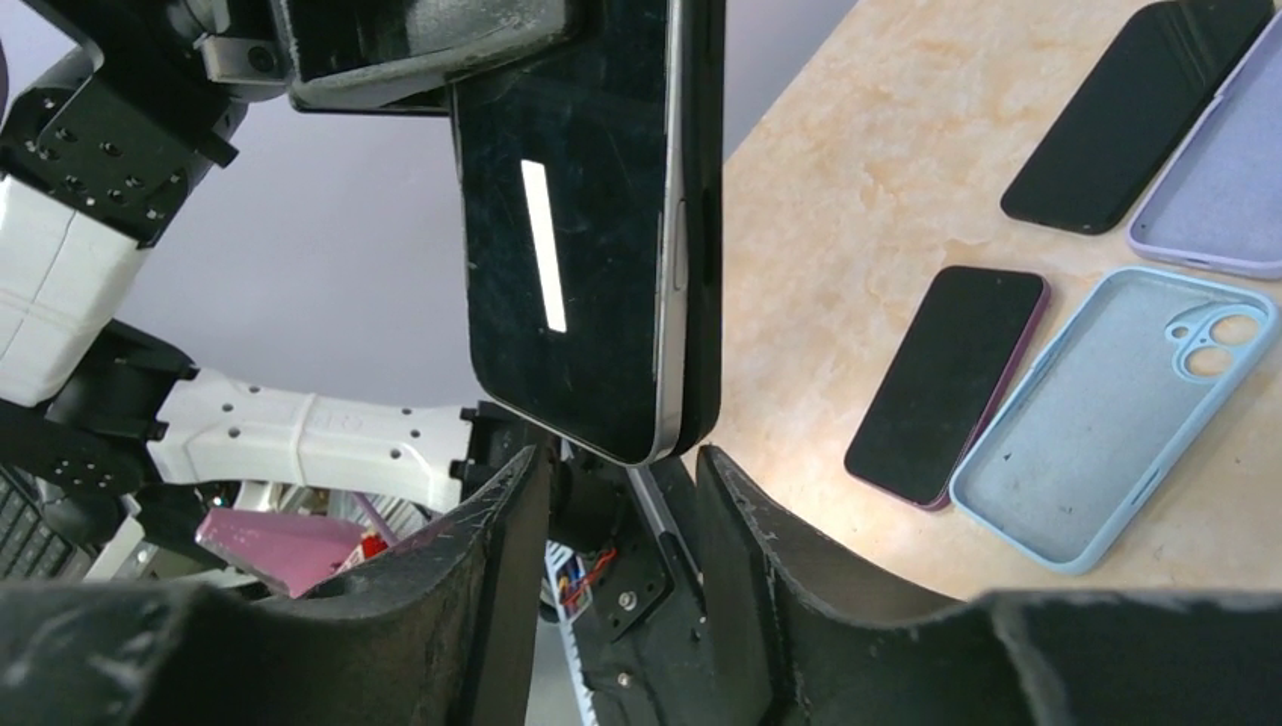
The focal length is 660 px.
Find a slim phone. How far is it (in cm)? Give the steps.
Location: (972, 325)
Opposite edges: (890, 492), (1001, 270)
Size in the image = √((1001 − 890)² + (492 − 270)²) = 248 px
Physical size ≈ 14.6 cm
Distance = focal length × physical size / size in the image = 660 × 14.6 / 248 = 38.9 cm
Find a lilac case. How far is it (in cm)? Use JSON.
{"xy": [1208, 220], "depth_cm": 31.6}
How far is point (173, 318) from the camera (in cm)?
65.2
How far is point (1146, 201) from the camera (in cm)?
33.7
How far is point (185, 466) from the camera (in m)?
0.42
